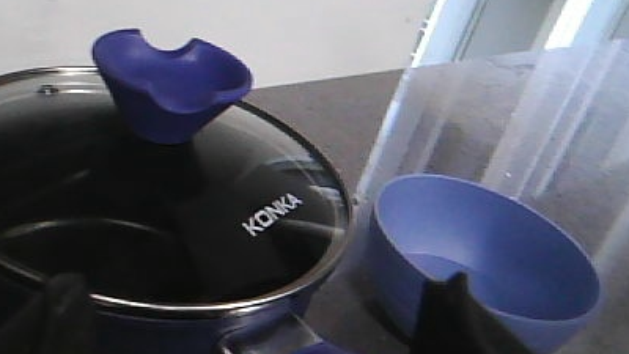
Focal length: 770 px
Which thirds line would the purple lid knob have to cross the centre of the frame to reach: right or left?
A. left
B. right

B.

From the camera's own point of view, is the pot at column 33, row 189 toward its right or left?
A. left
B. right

A.

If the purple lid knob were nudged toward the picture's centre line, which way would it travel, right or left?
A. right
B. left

A.

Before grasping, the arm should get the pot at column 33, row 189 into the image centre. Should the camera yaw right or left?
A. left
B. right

A.

